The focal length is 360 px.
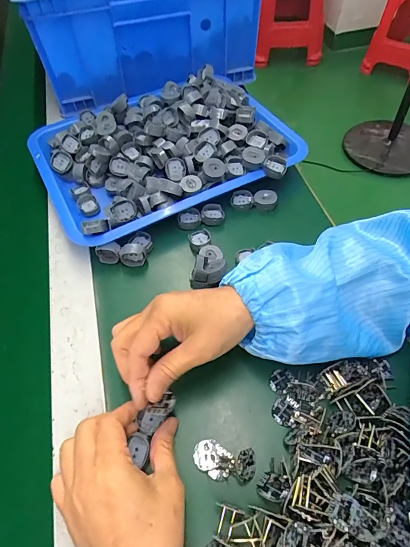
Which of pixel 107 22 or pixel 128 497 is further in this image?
pixel 107 22

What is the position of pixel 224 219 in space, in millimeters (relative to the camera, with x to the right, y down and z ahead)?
(25, -68, 445)

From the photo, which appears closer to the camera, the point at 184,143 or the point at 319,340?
the point at 319,340

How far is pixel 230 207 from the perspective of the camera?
1.486 ft

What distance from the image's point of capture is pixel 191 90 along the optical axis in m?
0.51

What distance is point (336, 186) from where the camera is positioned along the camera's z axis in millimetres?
1623

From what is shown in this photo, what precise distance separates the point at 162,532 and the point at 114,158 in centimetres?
41.4

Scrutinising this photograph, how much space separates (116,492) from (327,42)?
7.905 ft

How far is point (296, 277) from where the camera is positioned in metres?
0.28

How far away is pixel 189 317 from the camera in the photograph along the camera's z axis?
0.28 metres

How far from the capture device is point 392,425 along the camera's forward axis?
0.942 ft

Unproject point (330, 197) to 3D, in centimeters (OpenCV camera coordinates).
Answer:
(59.7, -36.1, 168.7)

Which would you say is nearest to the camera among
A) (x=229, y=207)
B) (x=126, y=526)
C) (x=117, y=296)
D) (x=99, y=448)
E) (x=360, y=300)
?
(x=126, y=526)

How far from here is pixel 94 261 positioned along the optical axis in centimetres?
41.5

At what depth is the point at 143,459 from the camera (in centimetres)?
29.2

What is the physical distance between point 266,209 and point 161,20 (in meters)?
0.32

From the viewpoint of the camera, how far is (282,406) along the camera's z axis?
31.4 centimetres

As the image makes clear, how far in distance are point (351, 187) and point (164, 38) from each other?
1293mm

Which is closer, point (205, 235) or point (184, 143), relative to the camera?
point (205, 235)

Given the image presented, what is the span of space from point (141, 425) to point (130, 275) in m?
0.17

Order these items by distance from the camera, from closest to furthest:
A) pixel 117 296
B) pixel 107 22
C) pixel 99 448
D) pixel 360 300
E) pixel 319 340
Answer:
pixel 99 448
pixel 319 340
pixel 360 300
pixel 117 296
pixel 107 22

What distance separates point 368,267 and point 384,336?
0.225ft

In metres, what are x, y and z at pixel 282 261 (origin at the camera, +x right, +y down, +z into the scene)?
(0.065, -0.010, 0.296)
